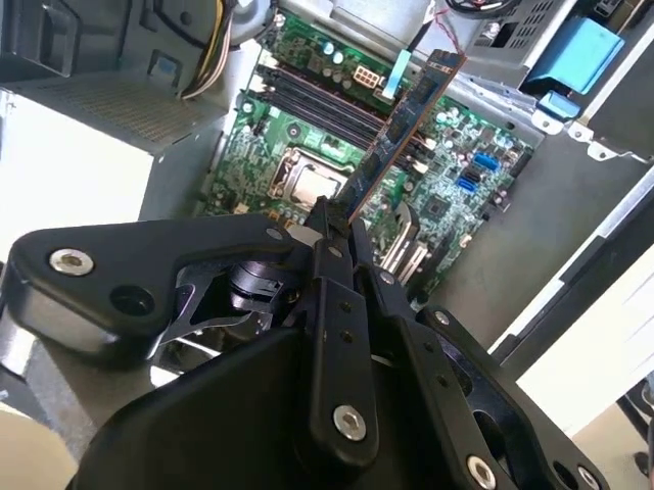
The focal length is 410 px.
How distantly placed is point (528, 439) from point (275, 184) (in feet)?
1.031

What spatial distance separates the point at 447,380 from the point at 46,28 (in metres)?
0.240

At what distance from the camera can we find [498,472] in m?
0.066

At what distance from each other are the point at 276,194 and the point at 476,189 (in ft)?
0.599

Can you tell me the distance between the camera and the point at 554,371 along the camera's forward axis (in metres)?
0.488

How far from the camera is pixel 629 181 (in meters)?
0.231

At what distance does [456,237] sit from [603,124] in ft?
0.566

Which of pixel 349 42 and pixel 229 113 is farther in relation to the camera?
pixel 229 113

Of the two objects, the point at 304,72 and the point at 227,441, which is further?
the point at 304,72

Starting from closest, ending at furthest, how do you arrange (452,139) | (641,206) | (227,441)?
(227,441), (641,206), (452,139)

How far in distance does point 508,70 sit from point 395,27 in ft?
0.446

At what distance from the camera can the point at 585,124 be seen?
20.4cm

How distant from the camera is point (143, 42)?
1.095ft

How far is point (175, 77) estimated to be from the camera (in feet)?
1.127

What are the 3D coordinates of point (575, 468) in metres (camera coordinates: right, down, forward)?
(0.052, 0.047, 0.084)

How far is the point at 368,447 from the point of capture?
6.2cm

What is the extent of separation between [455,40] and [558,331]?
23.7cm

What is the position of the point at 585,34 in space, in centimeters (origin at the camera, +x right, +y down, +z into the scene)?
(11.9, -9.6, 18.3)

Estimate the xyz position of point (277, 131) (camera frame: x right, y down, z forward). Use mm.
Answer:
(-42, -99, 352)

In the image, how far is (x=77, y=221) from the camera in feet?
0.798

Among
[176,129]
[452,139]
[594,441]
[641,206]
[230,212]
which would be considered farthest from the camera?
[594,441]

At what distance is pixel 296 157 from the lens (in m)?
0.360

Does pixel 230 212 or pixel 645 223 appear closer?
pixel 645 223
